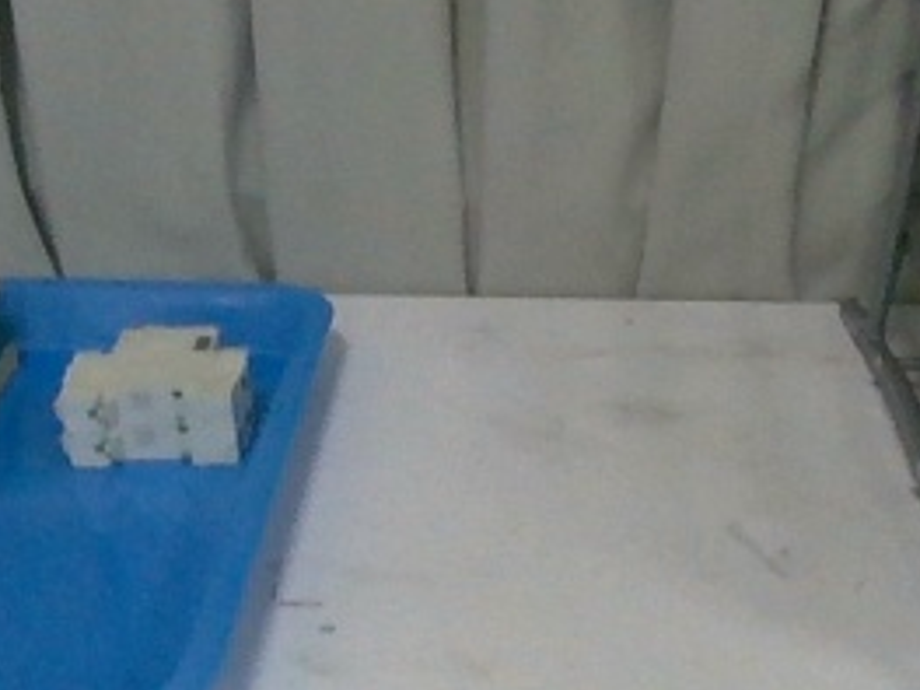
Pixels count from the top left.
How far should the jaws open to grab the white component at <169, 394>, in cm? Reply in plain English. The true width of the white component at <169, 394> is 8.1 centimetres.
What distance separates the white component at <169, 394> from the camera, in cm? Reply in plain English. The camera is separated from the white component at <169, 394> by 60.2 centimetres.
